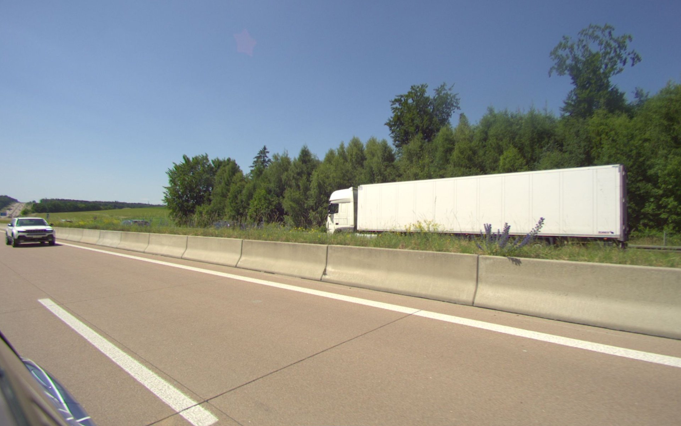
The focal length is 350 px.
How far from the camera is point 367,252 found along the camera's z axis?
24.7 ft

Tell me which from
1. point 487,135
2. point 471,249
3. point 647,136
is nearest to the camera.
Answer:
point 471,249

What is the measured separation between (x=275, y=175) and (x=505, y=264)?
55.8m

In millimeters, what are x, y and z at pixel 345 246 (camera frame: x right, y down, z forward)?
(120, 759, 8275)

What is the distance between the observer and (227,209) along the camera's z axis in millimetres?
69387

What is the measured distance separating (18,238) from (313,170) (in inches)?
1609

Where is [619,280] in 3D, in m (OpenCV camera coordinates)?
(3.72, 0.87, 4.80)

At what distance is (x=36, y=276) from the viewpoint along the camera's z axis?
30.0ft

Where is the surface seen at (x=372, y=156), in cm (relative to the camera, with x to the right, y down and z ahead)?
(468, -801, 5216)

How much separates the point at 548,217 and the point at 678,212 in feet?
37.9

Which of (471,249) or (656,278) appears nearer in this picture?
(656,278)

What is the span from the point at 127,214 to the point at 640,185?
2366 cm

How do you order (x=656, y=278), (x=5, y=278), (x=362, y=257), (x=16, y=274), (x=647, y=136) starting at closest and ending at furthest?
1. (x=656, y=278)
2. (x=362, y=257)
3. (x=5, y=278)
4. (x=16, y=274)
5. (x=647, y=136)

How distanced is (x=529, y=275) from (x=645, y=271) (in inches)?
52.8

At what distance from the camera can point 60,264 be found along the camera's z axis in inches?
460

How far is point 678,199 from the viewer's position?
43.1 feet

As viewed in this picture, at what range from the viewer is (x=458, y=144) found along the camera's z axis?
39.2 meters

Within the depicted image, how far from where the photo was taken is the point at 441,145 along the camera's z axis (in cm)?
4215

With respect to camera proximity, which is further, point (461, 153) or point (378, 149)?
point (378, 149)

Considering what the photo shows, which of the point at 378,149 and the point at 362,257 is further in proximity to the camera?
the point at 378,149

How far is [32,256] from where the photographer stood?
14.3 meters

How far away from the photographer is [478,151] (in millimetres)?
42421

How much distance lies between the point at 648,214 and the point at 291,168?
46.4 metres
